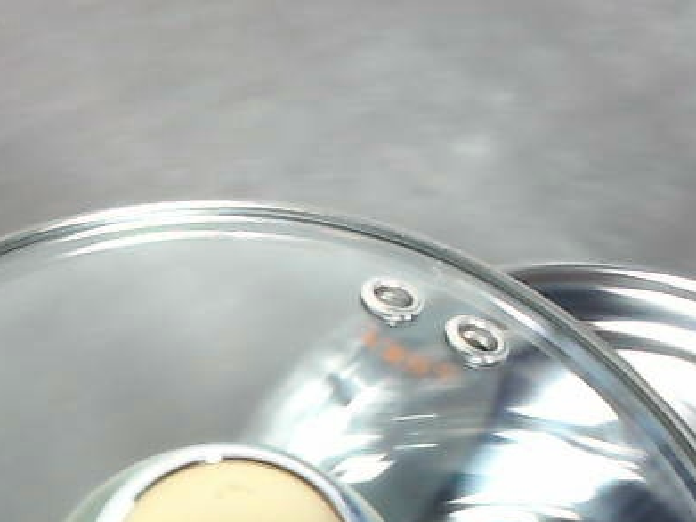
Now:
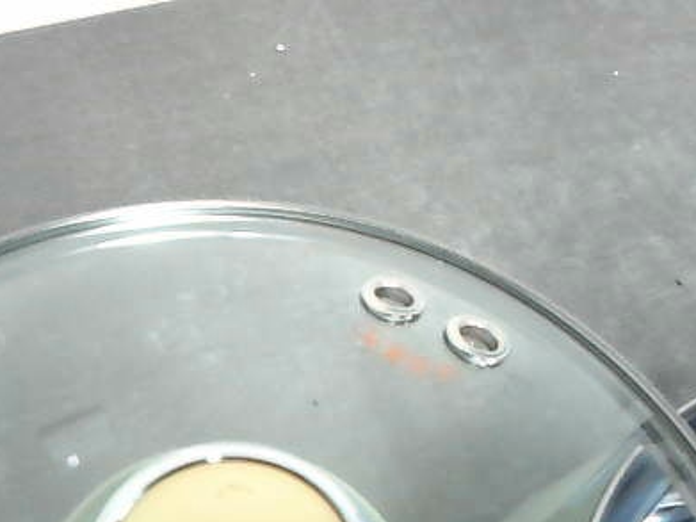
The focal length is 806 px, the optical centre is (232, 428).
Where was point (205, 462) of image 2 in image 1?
moved
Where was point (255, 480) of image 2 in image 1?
moved
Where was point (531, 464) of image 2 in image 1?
hidden
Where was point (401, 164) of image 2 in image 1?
[147, 124]
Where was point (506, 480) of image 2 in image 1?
hidden
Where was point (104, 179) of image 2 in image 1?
out of view
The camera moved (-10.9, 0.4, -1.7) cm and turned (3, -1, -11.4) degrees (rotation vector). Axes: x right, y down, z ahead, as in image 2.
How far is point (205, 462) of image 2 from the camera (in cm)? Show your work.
Match in image 1: it moved, so can't triangulate
Estimated depth: about 11.7 cm
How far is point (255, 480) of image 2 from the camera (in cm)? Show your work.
Match in image 1: it moved, so can't triangulate
Estimated depth: about 11.6 cm
